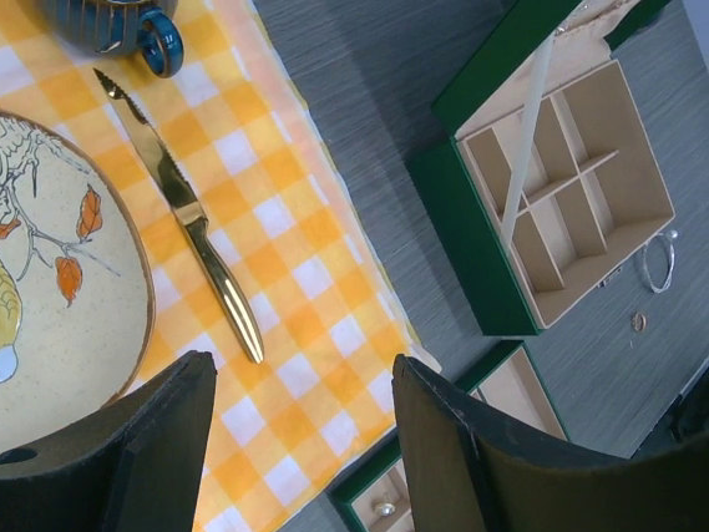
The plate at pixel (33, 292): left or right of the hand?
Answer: For the plate at pixel (33, 292), it's left.
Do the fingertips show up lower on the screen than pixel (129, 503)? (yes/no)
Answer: No.
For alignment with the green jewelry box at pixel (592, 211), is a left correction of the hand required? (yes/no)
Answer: No.
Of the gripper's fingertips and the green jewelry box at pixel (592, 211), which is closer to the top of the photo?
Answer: The green jewelry box at pixel (592, 211) is nearer the top of the photo than the gripper's fingertips.
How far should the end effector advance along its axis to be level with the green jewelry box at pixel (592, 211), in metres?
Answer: 0.278 metres from the fingertips.
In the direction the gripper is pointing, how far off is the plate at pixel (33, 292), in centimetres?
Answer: 10.2 centimetres more.
